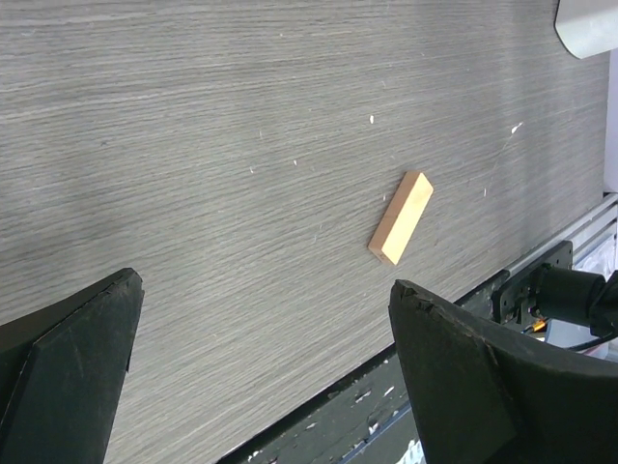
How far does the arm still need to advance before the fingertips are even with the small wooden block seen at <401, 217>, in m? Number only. 0.136
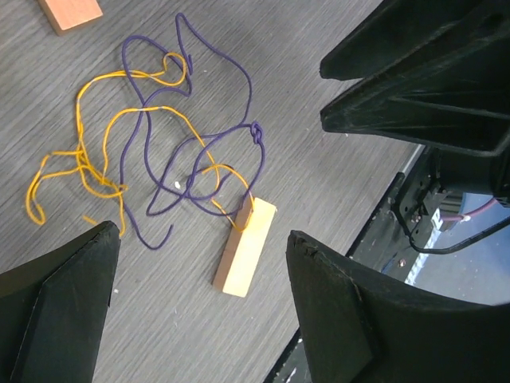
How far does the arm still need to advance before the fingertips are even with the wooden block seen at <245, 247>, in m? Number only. 0.054
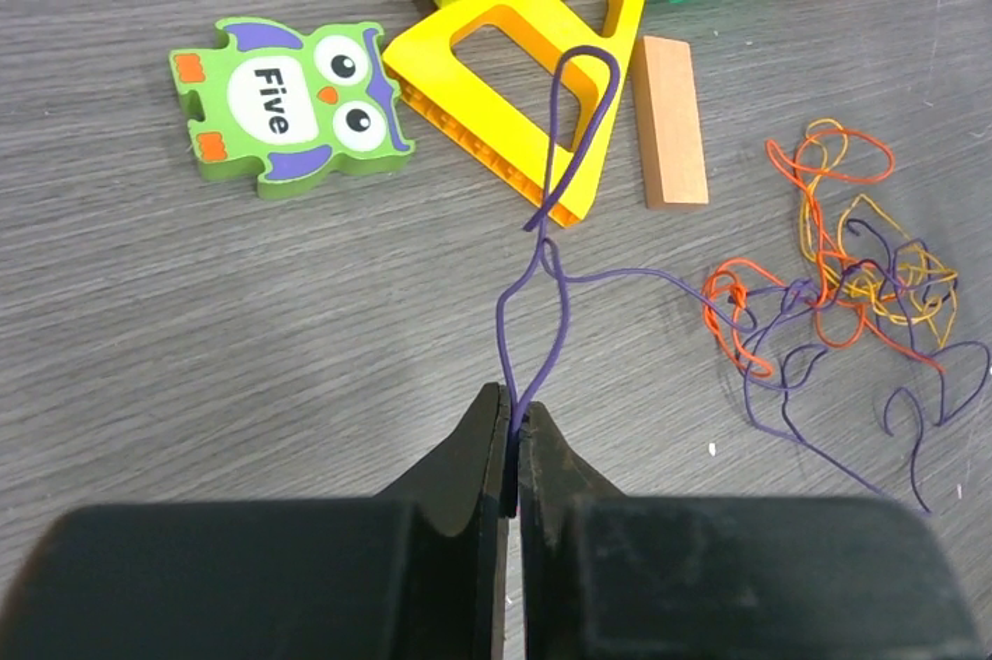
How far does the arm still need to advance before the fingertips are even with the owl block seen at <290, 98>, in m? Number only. 0.104
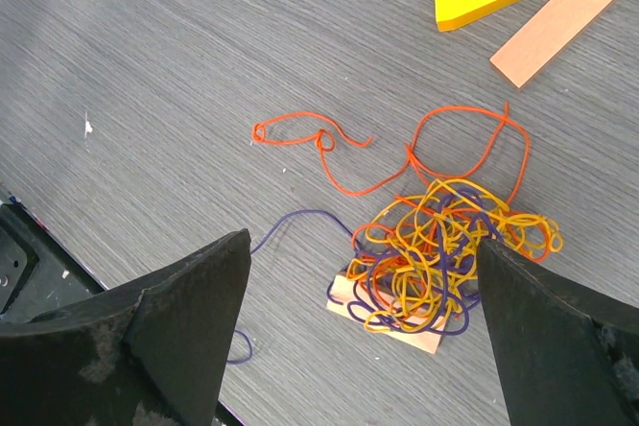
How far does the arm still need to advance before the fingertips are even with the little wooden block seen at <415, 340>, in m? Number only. 0.013
